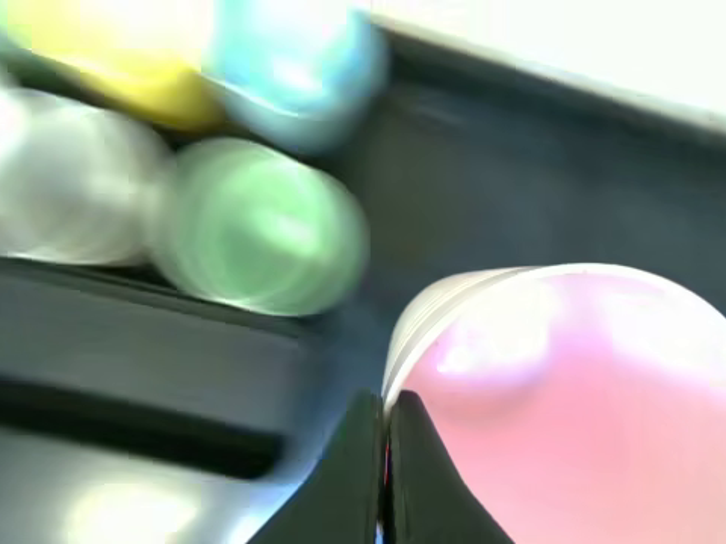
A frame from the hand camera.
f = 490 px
the green cup at (257, 227) observed depth:
23.7 cm
the spot at (643, 79) depth value:
29.1 cm
the spot at (713, 464) camera depth:
10.1 cm
distance the green cup at (257, 227) to the spot at (362, 201):
10.8 cm
range to the spot at (185, 219):
23.4 cm
the spot at (362, 201) observed depth:
33.0 cm
the spot at (319, 325) depth estimate:
31.4 cm
distance from the spot at (331, 360) to the spot at (319, 325):
2.3 cm
